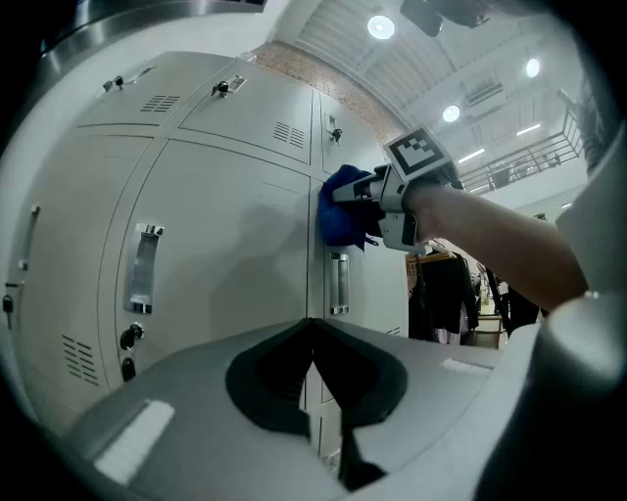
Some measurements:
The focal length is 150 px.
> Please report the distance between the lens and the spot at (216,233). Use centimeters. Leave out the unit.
17.2
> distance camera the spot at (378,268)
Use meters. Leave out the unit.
0.321
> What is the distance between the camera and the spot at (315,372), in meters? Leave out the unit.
0.197
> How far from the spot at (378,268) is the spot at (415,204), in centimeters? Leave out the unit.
18.9
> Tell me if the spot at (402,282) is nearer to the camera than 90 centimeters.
Yep.
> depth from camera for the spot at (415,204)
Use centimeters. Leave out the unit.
16.3
